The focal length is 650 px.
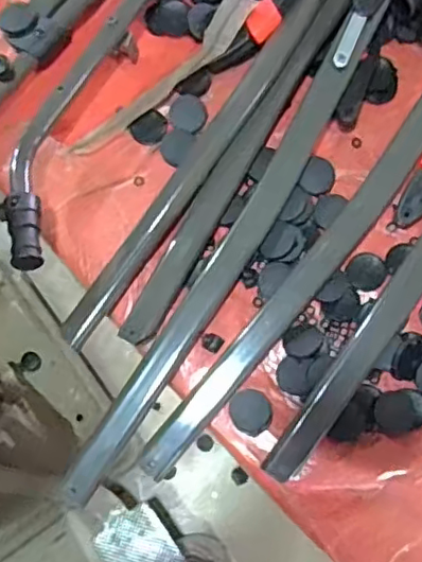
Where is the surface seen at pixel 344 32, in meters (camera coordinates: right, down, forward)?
(0.118, -0.220, 0.589)

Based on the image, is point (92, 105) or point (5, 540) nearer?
point (92, 105)

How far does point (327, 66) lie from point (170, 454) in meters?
0.366

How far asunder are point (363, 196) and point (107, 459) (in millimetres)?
314

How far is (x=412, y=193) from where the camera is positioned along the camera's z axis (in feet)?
1.882

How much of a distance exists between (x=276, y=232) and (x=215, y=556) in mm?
860

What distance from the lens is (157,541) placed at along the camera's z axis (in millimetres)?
1151

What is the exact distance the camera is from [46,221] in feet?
2.015

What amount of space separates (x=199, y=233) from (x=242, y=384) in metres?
0.138

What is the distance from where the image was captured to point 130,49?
639 mm

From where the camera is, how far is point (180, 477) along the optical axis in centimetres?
131.4

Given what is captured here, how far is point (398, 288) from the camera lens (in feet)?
1.775

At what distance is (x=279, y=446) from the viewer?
0.526 metres

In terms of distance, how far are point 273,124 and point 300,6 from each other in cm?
11.4

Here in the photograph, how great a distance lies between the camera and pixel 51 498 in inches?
50.53

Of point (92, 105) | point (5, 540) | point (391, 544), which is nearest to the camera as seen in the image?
point (391, 544)

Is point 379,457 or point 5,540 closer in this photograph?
point 379,457

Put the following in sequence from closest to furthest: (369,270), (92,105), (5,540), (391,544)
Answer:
1. (391,544)
2. (369,270)
3. (92,105)
4. (5,540)

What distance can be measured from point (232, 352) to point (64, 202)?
0.210 meters

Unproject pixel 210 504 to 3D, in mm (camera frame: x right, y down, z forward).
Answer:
(-1, 458, 1305)

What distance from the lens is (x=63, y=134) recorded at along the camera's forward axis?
63.0 centimetres

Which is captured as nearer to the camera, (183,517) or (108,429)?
(108,429)

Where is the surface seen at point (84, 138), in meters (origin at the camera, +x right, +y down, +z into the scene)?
(-0.120, -0.134, 0.623)
